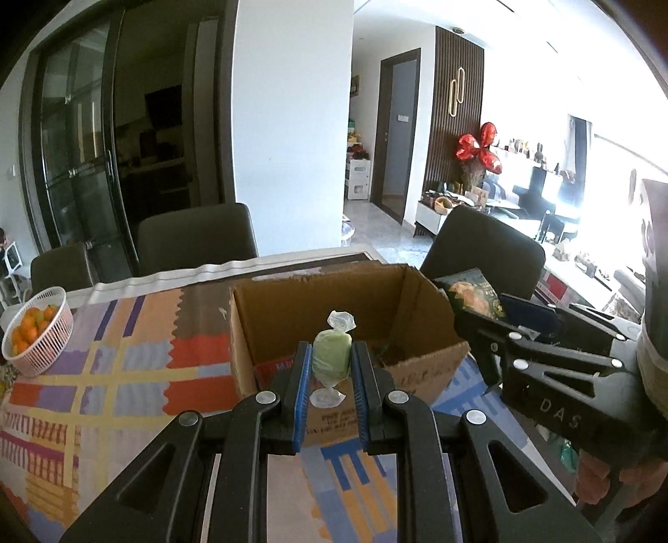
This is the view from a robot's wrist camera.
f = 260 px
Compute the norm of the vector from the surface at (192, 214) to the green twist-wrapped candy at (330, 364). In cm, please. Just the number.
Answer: 71.2
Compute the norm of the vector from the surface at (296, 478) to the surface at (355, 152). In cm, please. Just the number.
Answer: 376.4
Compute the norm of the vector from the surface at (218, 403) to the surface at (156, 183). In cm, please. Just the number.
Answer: 329.1
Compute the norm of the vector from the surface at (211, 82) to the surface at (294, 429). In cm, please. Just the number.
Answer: 151.1
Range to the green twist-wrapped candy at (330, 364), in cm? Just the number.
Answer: 11.6
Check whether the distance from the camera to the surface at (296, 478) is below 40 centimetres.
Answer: Yep
